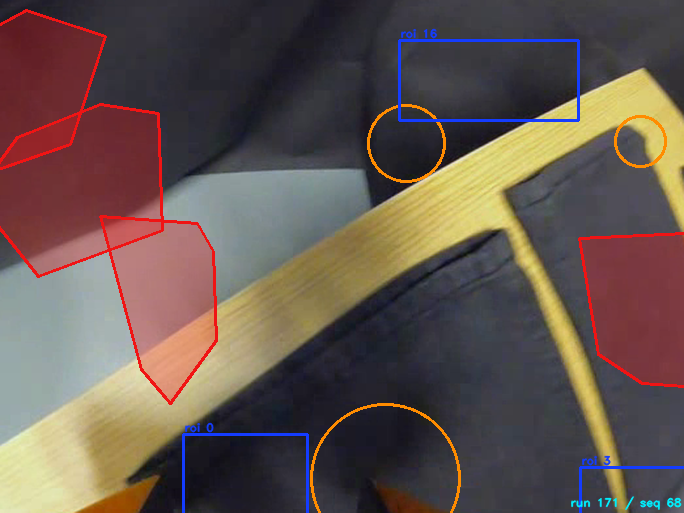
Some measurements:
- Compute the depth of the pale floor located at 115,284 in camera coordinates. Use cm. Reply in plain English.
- Around 92.0cm.
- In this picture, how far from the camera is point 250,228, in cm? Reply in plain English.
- 104.0cm, roughly.
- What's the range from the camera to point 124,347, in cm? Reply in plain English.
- Around 89.4cm.
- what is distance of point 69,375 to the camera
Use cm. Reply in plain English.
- 83.5cm or so.
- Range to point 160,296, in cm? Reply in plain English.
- It's roughly 94.6cm from the lens.
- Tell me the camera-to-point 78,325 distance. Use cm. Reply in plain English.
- Approximately 87.0cm.
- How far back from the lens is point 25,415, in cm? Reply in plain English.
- Depth: 77.1cm.
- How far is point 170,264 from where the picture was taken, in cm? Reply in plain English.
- Approximately 96.7cm.
